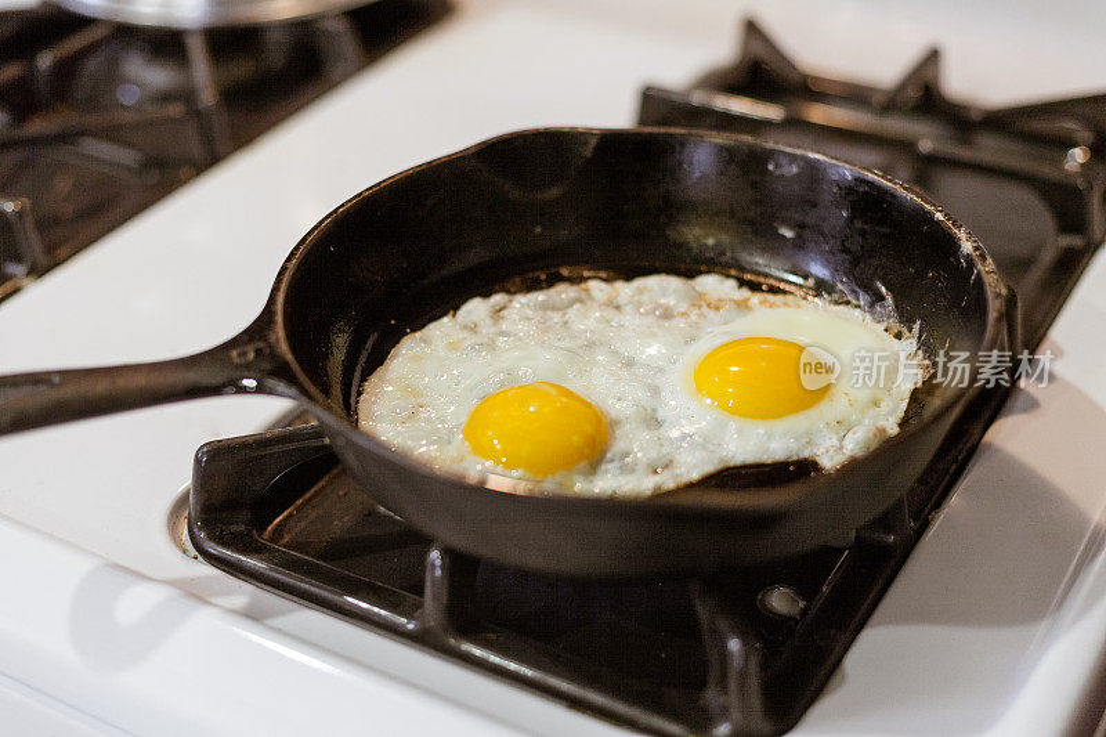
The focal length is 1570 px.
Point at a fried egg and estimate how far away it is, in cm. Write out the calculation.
Location: (640, 386)
Edges: (358, 403), (922, 374)
Apparent span = √((922 - 358)² + (403 - 374)²) = 565 px
Physical span ≈ 16.9 cm
Distance from the camera = focal length · physical span / apparent span = 1570 · 16.9 / 565 = 47.0 cm
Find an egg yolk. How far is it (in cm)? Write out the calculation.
Location: (537, 429)
Edges: (465, 426), (606, 432)
Apparent span = √((606 - 465)² + (432 - 426)²) = 141 px
Physical span ≈ 4.0 cm
Distance from the camera = focal length · physical span / apparent span = 1570 · 4.0 / 141 = 44.5 cm
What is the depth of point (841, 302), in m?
0.52
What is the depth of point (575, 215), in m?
0.54
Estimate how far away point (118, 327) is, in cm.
53.9
